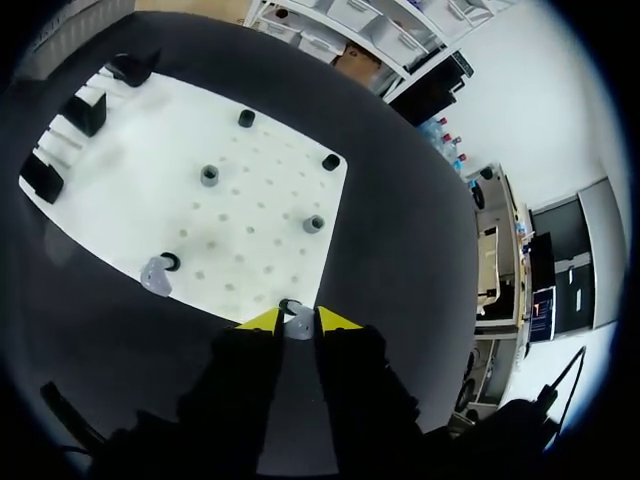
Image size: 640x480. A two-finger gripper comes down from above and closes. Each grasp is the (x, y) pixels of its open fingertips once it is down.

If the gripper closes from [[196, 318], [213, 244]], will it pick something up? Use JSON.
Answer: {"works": false, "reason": "misses"}

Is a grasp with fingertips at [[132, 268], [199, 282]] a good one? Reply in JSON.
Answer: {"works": true}

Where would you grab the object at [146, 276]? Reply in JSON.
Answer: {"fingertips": [[135, 267], [195, 276]]}

